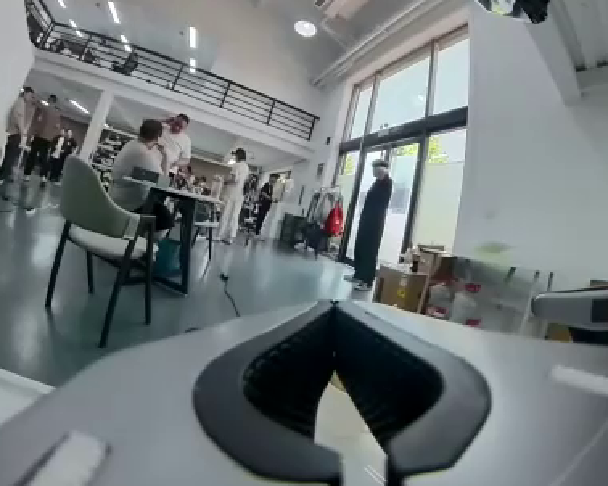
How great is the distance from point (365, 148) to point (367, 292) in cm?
309.6

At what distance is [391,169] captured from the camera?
4.019 metres

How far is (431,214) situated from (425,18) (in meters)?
3.809

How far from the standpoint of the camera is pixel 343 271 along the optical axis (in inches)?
167.99

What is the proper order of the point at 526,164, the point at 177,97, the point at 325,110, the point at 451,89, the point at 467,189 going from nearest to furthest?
the point at 526,164
the point at 467,189
the point at 451,89
the point at 177,97
the point at 325,110

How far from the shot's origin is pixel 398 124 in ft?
13.126

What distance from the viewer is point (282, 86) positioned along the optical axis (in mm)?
5993

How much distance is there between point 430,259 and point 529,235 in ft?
3.377

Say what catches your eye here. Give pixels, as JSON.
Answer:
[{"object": "chair", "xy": [97, 237]}]

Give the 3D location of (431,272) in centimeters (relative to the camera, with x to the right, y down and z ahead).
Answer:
(123.6, 33.6, 222.7)

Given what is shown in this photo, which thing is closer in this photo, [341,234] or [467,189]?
[467,189]

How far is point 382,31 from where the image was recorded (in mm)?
3544

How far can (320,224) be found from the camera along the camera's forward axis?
4.990 metres

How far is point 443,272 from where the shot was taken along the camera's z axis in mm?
2315

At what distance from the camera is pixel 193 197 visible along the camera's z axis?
1.754m

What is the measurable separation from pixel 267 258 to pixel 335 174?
294.9 cm

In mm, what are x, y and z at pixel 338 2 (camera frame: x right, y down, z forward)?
(551, -4894, 3438)

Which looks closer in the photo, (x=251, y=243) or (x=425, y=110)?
(x=425, y=110)
